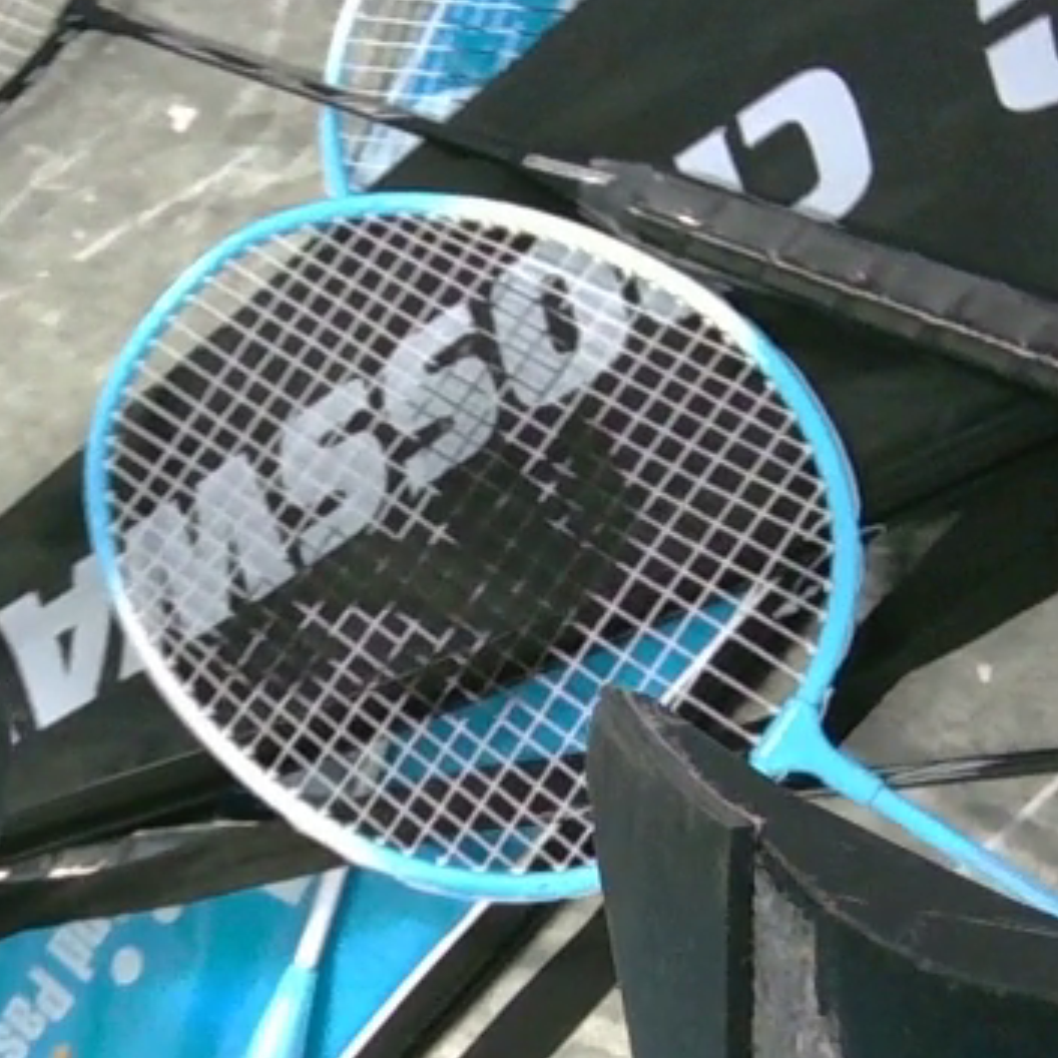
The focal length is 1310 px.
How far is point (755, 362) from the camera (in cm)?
37.9
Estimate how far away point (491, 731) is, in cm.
37.4
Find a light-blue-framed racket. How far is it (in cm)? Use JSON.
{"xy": [470, 482], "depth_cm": 39.6}
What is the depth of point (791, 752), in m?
0.347
